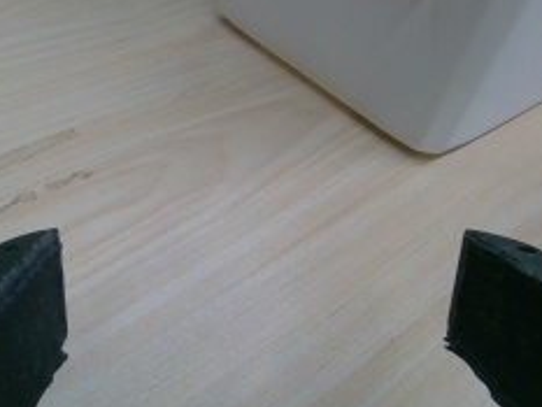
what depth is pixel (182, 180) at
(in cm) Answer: about 20.0 cm
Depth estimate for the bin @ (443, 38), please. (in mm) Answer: about 192 mm
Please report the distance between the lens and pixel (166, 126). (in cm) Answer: about 22.0 cm
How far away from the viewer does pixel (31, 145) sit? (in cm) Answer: about 20.0 cm
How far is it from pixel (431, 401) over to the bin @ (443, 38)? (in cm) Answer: about 12.5 cm
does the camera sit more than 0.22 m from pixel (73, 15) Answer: yep
